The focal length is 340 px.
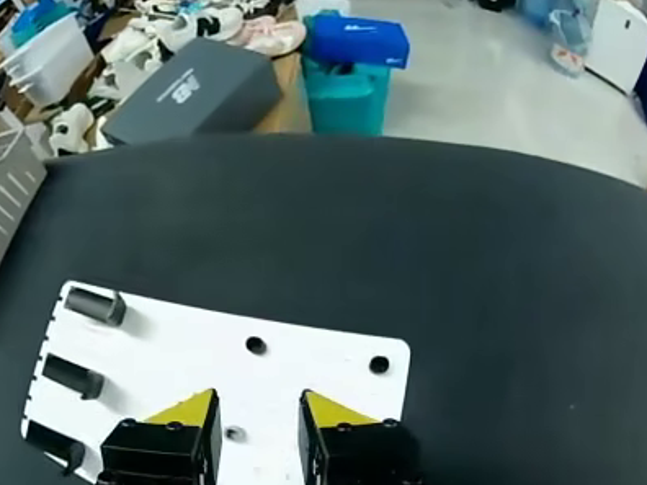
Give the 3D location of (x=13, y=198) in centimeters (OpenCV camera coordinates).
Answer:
(-37.8, -6.4, 29.8)

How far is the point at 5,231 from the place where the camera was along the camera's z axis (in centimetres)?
29.0

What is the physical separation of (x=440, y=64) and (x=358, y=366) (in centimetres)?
187.7

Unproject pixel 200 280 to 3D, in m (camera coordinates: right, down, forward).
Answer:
(-0.095, 0.029, 0.254)

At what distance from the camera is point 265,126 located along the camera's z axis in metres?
0.710

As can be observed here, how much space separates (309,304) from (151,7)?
1094mm

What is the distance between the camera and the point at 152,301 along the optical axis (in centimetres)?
23.8

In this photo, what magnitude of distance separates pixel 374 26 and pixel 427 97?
20.78 inches

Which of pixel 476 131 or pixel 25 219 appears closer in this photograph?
pixel 25 219

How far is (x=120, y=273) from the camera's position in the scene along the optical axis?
262 millimetres

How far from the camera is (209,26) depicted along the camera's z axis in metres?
0.691

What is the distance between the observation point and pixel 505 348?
213mm

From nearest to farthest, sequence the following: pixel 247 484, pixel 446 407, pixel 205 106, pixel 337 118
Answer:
1. pixel 247 484
2. pixel 446 407
3. pixel 205 106
4. pixel 337 118

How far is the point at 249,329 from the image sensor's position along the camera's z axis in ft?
0.738

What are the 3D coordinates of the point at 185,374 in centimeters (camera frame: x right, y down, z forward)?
(-9.3, 9.1, 21.0)

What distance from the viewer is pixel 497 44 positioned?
175.2 centimetres

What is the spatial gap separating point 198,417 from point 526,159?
0.345m

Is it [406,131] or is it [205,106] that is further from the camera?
[406,131]

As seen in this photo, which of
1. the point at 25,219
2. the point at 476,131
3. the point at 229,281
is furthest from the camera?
the point at 476,131

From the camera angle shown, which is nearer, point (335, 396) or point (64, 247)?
point (335, 396)

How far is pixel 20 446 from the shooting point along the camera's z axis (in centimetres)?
17.9

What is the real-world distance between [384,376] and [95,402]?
0.214 meters

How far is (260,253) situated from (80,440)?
0.691 feet
